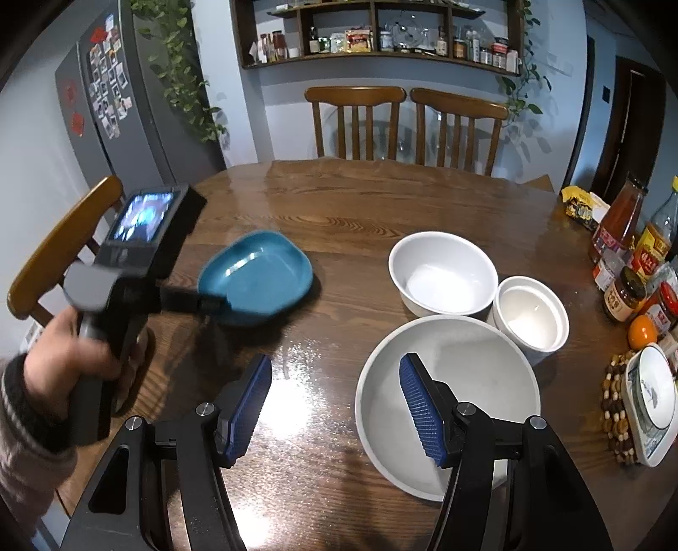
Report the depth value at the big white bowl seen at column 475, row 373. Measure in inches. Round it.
7
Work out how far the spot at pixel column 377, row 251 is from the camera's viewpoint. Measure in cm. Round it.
33
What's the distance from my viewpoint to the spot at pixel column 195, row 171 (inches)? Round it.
44
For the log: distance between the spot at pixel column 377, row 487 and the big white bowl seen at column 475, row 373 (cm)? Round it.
12
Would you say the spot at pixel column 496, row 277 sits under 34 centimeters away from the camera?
Yes
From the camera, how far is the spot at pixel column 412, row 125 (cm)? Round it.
103
